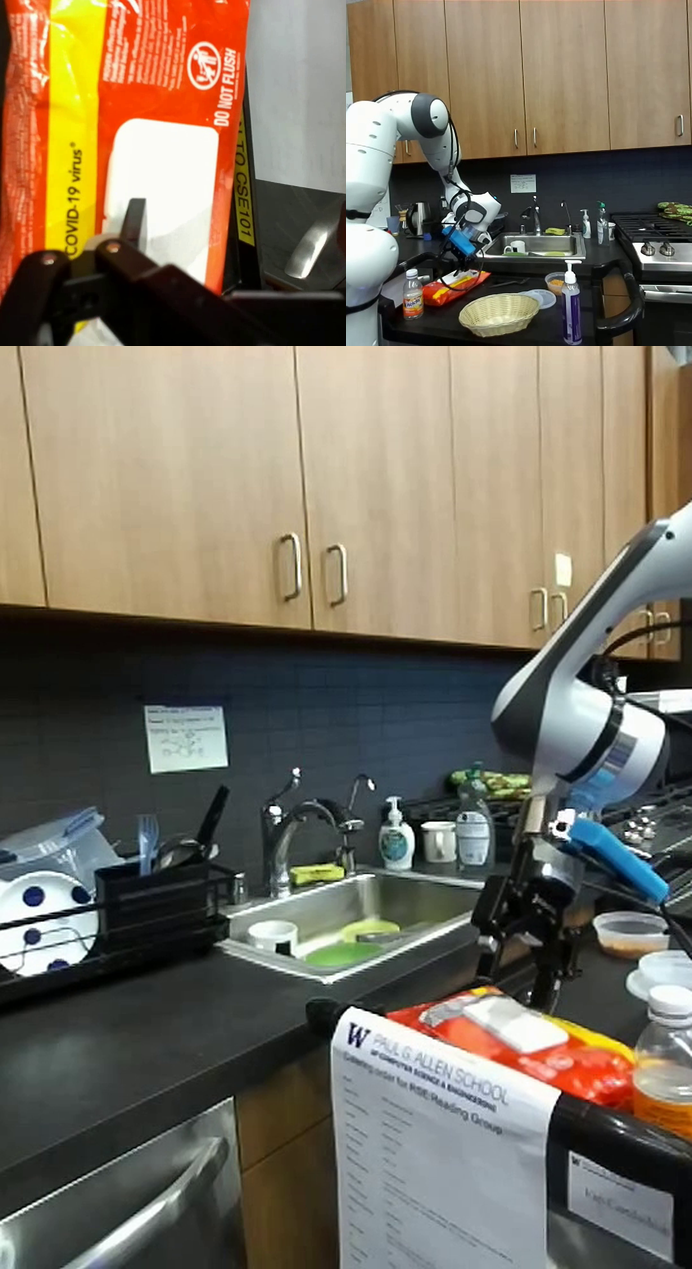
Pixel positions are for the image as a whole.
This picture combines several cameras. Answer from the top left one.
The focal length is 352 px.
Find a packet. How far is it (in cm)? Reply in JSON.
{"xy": [130, 108], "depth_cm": 16.5}
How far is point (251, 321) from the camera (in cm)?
7.4
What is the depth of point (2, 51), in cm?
17.5
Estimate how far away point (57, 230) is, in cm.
15.8
